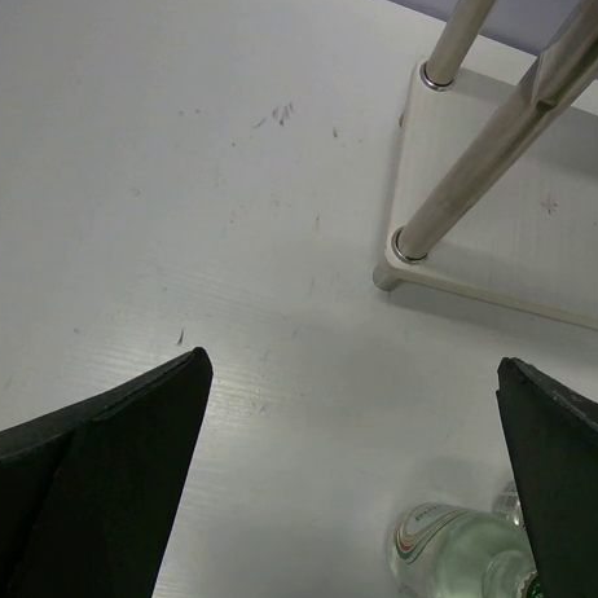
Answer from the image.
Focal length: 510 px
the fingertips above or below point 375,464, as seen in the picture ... above
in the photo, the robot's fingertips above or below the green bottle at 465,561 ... above
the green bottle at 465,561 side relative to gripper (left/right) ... right
